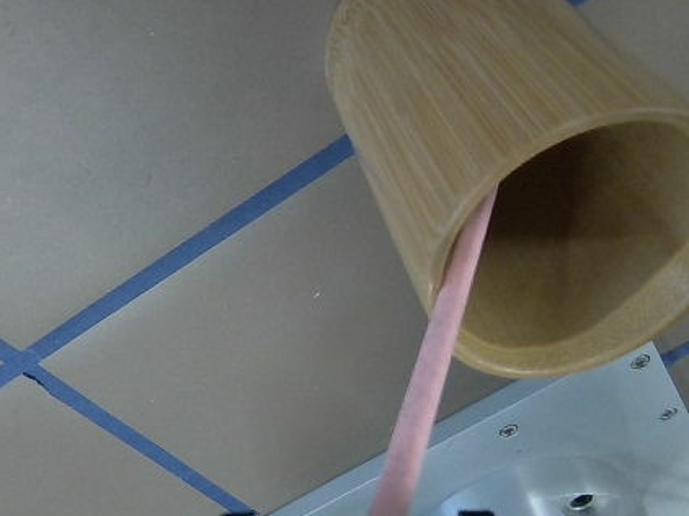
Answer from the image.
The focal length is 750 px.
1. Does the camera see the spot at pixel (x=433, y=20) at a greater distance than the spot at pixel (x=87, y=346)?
no
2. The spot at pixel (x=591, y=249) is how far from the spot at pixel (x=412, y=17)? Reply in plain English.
I'd say 3.4 inches.
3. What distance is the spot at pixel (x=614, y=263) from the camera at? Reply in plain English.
Depth: 8.5 inches.
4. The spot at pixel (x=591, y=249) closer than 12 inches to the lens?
yes
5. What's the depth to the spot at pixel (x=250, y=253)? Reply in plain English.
It's about 12.9 inches away.
